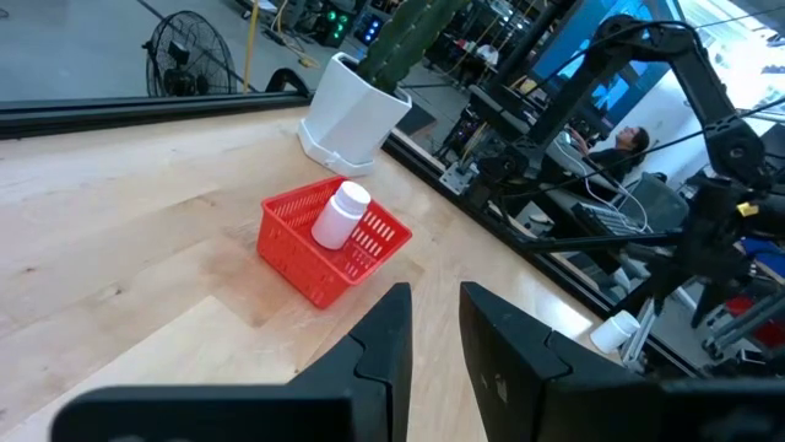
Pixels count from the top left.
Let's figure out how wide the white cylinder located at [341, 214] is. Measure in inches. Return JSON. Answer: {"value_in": 1.5}
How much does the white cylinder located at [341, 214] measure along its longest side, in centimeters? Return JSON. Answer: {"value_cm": 7.7}
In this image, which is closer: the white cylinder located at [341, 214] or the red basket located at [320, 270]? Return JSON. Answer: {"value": "red basket"}
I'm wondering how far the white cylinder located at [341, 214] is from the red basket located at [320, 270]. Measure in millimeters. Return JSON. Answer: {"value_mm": 83}
